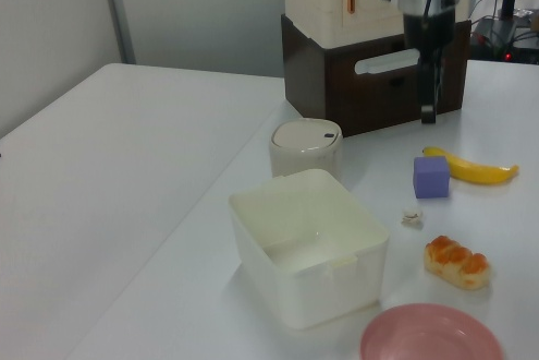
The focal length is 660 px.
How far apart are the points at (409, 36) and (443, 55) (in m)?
0.07
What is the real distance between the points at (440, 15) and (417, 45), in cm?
5.2
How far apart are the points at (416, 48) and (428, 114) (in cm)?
10.0
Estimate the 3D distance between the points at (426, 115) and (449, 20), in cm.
14.2
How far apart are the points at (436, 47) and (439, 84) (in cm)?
5.6
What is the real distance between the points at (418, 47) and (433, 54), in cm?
2.5
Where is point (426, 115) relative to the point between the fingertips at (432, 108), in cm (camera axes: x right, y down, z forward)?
-2.2, 2.0, -5.2
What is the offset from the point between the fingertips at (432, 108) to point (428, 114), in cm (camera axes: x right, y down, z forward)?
-1.9, 1.8, -5.4
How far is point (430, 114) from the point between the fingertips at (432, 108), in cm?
6.0
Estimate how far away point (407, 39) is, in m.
0.99
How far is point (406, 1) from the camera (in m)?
0.94
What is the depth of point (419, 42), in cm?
97.2
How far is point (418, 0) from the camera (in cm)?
92.9
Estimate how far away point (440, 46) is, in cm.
97.1
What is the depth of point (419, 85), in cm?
97.7
